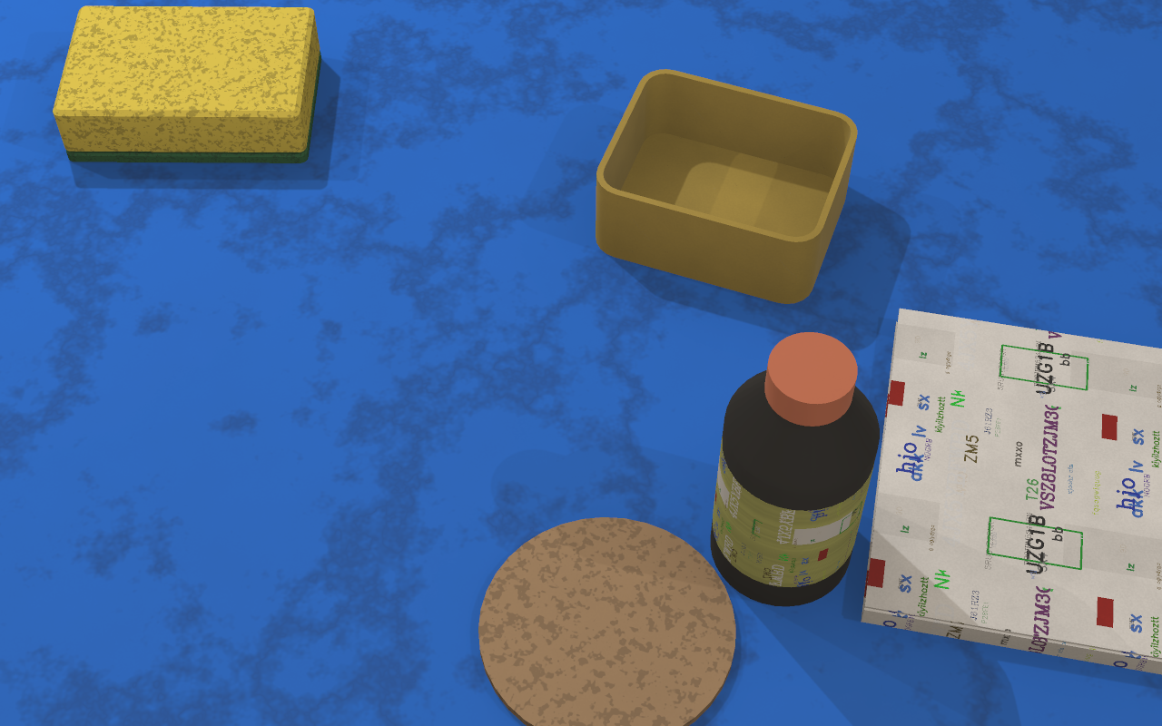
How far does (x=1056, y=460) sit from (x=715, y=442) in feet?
0.440

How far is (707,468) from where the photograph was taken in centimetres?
70.0

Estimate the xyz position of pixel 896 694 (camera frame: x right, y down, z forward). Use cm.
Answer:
(11.5, 12.1, 64.1)

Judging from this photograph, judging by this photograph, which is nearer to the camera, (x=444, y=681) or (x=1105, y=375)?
(x=444, y=681)

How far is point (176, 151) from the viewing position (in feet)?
2.595

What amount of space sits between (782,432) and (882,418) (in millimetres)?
133

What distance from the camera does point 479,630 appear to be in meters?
0.652

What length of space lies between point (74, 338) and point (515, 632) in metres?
0.235

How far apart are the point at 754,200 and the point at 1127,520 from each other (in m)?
0.217

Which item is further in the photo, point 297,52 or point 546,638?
point 297,52

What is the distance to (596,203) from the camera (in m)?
0.751

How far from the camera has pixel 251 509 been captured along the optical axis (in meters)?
0.688

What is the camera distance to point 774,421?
0.593 m

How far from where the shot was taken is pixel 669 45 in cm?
84.5

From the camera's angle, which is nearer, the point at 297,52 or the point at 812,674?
the point at 812,674

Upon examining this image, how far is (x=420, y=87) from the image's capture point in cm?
82.7

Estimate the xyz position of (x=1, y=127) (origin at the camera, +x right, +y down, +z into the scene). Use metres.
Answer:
(-0.269, -0.109, 0.811)
